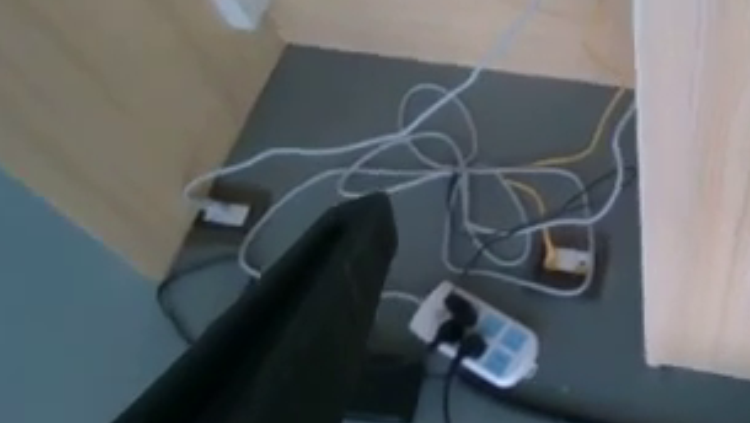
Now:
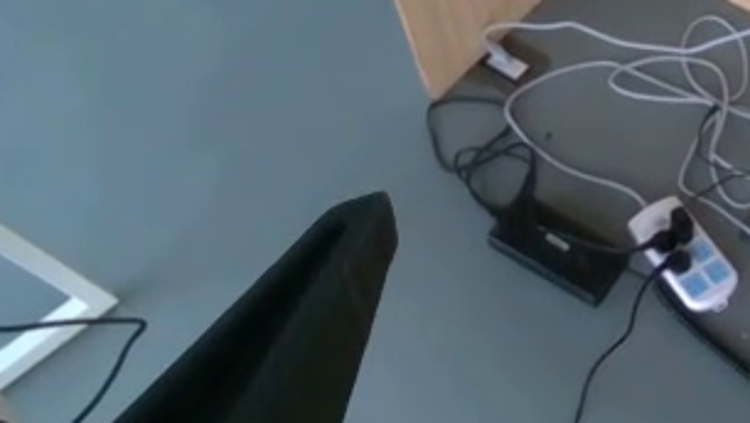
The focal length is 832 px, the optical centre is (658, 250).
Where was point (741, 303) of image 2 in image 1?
[550, 360]
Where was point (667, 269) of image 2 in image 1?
[464, 357]
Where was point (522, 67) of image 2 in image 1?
[243, 210]
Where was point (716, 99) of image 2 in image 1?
[453, 167]
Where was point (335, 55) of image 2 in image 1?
[32, 276]
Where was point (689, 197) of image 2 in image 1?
[460, 275]
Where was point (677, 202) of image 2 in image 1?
[449, 287]
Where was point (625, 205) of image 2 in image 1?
[399, 310]
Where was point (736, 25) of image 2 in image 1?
[447, 85]
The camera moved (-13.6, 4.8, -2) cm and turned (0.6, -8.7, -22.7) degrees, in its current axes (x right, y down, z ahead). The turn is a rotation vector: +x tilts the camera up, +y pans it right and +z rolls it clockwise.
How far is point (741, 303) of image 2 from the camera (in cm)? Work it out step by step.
Same point in image 1: (550, 360)
Lens distortion: small
With the camera's turn undone = (550, 360) rotated by (-0.6, 8.7, 22.7) degrees = (638, 342)
Shift in x = 638 - 741 = -103 px
Pixels from centre = 638 - 658 = -20 px
Depth = (focal length * move right - pixels from centre * move ahead) / shift = (832 * (-13.6) - (-20) * (-2)) / (-103) = (-11315.2 - 40) / (-103) = -11355.2 / (-103) = 110.2 cm
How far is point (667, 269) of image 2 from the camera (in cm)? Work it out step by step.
Same point in image 1: (464, 357)
Lens distortion: small
With the camera's turn undone = (464, 357) rotated by (-0.6, 8.7, 22.7) degrees = (563, 306)
Shift in x = 563 - 667 = -104 px
Pixels from centre = 563 - 658 = -95 px
Depth = (focal length * move right - pixels from centre * move ahead) / shift = (832 * (-13.6) - (-95) * (-2)) / (-104) = (-11315.2 - 190) / (-104) = -11505.2 / (-104) = 110.6 cm
